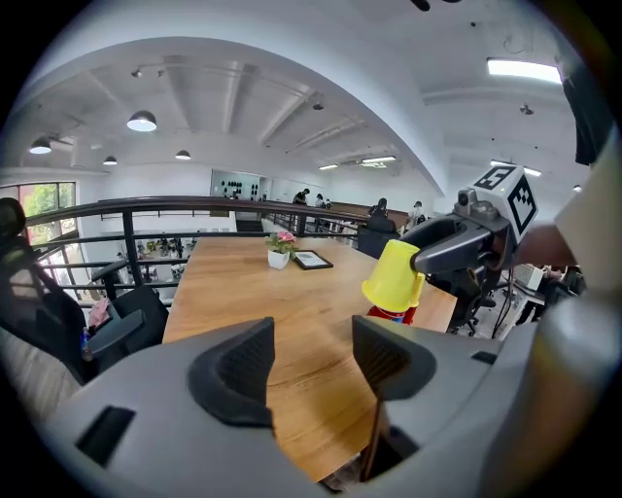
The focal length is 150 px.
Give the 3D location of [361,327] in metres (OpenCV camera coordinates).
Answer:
(0.029, 0.047, 0.078)

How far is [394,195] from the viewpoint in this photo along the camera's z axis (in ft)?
14.732

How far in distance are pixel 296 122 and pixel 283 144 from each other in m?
1.636

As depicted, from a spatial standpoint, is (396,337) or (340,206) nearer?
(396,337)

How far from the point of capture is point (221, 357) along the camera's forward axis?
0.152 ft

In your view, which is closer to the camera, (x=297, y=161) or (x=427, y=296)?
(x=427, y=296)

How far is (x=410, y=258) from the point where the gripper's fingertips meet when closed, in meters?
0.120

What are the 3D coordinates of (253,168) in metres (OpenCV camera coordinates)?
(-2.305, -3.117, 5.145)

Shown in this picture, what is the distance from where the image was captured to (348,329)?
0.314 meters

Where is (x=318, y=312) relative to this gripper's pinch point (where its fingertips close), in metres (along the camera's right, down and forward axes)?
(0.009, 0.115, 0.250)

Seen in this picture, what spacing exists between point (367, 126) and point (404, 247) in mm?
4427

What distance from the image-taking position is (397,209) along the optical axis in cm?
441.6

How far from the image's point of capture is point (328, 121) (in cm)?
322.6

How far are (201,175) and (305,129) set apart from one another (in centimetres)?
408.9

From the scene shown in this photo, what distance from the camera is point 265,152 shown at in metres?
5.139

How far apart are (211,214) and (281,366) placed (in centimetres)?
618.8

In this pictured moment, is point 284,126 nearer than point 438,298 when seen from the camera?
No

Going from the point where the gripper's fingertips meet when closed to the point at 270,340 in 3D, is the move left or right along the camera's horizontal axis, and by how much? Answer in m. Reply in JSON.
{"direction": "left", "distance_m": 0.035}

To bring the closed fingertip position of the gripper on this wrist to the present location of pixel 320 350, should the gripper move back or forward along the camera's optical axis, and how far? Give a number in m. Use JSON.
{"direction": "forward", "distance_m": 0.140}

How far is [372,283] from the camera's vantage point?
0.175 meters

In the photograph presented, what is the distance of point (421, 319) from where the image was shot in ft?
1.196

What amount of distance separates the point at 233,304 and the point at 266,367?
1.000 feet

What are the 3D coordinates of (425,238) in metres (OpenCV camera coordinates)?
(0.171, -0.013, 0.189)

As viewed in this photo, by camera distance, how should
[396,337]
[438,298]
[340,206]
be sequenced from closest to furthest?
[396,337] → [438,298] → [340,206]

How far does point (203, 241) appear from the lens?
0.684 meters

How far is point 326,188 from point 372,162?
6.559ft

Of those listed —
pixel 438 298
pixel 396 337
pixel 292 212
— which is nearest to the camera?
pixel 396 337
